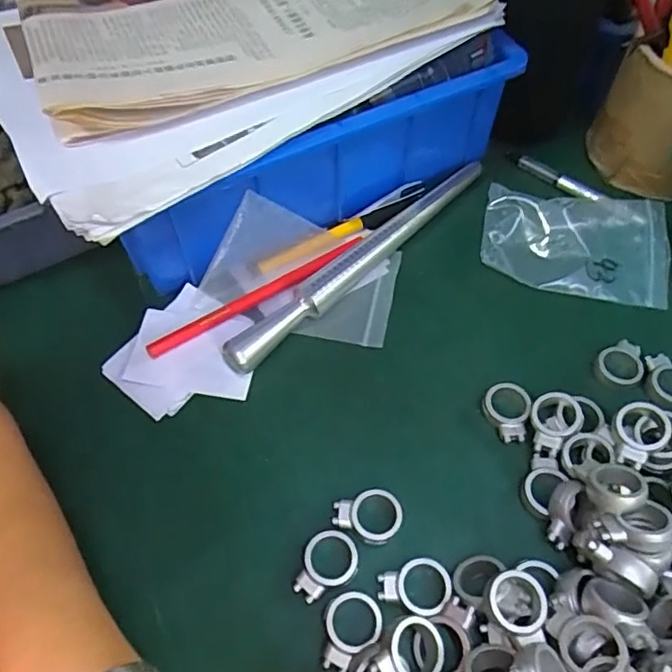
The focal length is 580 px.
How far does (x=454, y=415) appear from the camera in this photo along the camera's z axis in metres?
0.329

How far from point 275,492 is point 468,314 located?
0.539 feet

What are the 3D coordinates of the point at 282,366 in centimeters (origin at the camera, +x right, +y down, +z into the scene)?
(-3.2, 1.9, 34.9)

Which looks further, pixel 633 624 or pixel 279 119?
pixel 279 119

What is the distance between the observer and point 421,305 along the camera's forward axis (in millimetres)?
373

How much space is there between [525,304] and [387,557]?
0.184 m

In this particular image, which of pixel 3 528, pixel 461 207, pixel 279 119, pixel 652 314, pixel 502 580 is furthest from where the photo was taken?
pixel 461 207

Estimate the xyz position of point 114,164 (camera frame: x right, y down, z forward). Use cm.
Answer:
(-12.3, -9.5, 32.0)

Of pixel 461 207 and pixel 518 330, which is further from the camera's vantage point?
pixel 461 207

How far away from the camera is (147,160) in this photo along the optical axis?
0.323 meters

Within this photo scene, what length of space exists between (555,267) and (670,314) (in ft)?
0.255

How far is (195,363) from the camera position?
34.6cm

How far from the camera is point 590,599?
0.253 m

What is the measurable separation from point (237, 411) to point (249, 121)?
0.554 ft

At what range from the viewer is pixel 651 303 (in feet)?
1.218

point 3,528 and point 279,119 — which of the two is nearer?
point 3,528

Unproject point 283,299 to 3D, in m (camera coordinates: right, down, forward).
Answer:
(-0.034, -0.024, 0.368)

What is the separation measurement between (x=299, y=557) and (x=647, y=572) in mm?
158

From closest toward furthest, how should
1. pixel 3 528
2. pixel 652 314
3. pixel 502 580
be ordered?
1. pixel 3 528
2. pixel 502 580
3. pixel 652 314

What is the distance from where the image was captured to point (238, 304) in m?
0.365

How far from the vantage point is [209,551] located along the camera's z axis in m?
0.289

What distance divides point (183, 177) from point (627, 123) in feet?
0.983

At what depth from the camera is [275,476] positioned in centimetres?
31.1
